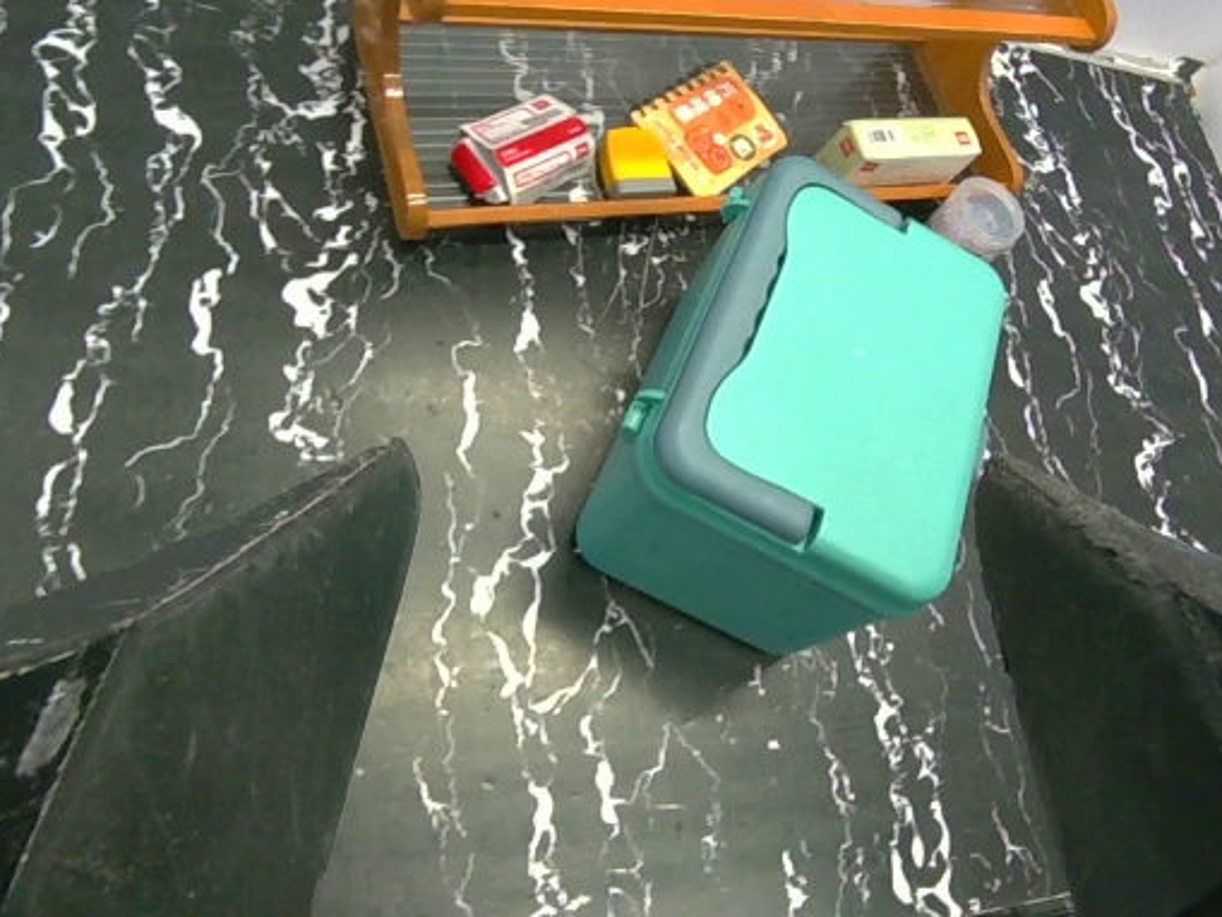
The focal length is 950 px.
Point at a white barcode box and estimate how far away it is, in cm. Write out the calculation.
Position in the image: (903, 150)
Edges: (817, 154), (978, 148)
Apparent span = √((978 - 817)² + (154 - 148)²) = 161 px
Actual span ≈ 12.3 cm
Depth = focal length · actual span / apparent span = 950 · 12.3 / 161 = 72.6 cm
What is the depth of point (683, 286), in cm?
63.3
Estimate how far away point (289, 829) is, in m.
0.10
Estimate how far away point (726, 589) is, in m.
0.47
